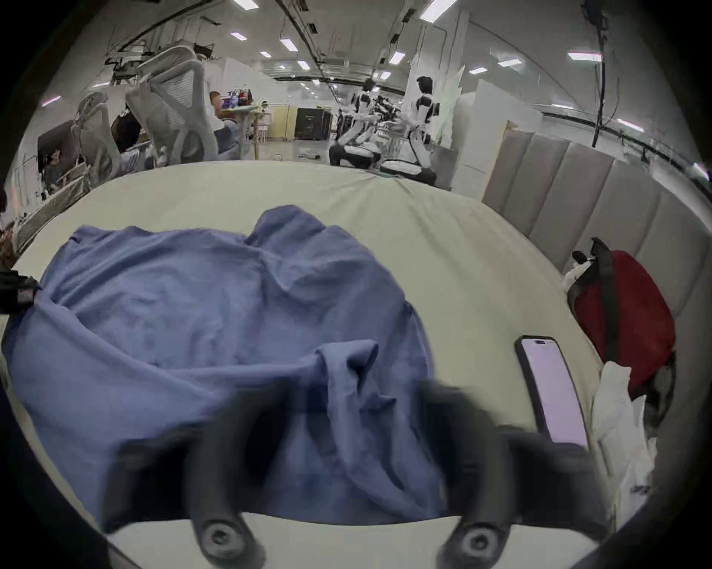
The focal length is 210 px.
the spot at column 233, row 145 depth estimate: 830 millimetres
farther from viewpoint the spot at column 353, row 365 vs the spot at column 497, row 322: the spot at column 497, row 322
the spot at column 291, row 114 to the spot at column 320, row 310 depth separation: 4568 millimetres
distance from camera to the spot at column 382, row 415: 107 millimetres
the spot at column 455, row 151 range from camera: 2213 millimetres
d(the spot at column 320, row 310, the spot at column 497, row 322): 187 millimetres
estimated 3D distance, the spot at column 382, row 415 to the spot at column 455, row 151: 3072 millimetres
